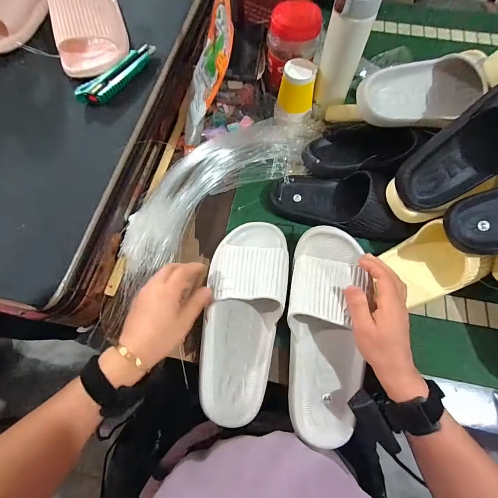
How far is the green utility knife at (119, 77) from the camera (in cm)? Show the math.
Edges: (78, 100), (156, 48)
Real size parallel to the image plane ≈ 14.6 cm
Size in the image = sqrt((156 - 78)^2 + (100 - 48)^2) = 94 px
Focal length ≈ 290 px
Distance = focal length * real size / size in the image = 290 * 14.6 / 94 = 45.0 cm
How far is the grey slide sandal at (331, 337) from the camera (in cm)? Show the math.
Edges: (331, 226), (321, 448)
Real size parallel to the image plane ≈ 30.1 cm
Size in the image = sqrt((331 - 321)^2 + (448 - 226)^2) = 222 px
Distance = focal length * real size / size in the image = 290 * 30.1 / 222 = 39.3 cm
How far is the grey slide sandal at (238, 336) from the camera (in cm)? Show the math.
Edges: (253, 221), (232, 427)
Real size parallel to the image plane ≈ 28.8 cm
Size in the image = sqrt((253 - 232)^2 + (427 - 221)^2) = 207 px
Distance = focal length * real size / size in the image = 290 * 28.8 / 207 = 40.3 cm
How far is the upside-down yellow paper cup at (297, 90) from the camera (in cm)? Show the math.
Edges: (305, 59), (290, 122)
Real size parallel to the image plane ≈ 11.7 cm
Size in the image = sqrt((305 - 290)^2 + (122 - 59)^2) = 65 px
Distance = focal length * real size / size in the image = 290 * 11.7 / 65 = 52.2 cm
